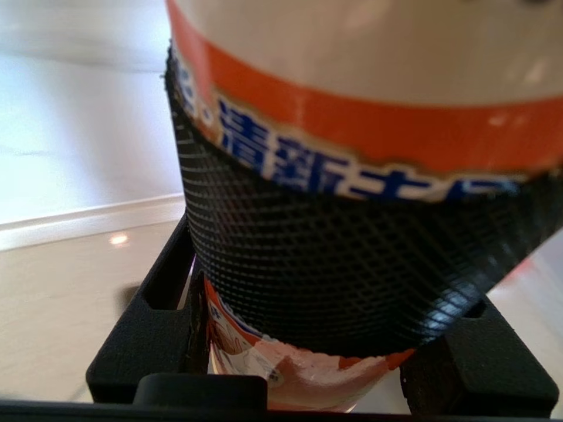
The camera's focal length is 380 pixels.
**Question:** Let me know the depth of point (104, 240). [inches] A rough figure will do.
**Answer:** 22

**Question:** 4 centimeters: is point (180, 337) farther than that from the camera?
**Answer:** yes

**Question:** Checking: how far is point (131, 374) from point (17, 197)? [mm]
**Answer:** 495

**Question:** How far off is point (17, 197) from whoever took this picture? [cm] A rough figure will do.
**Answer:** 46

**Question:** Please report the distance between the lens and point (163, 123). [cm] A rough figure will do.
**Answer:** 46

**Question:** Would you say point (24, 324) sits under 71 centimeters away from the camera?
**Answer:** yes

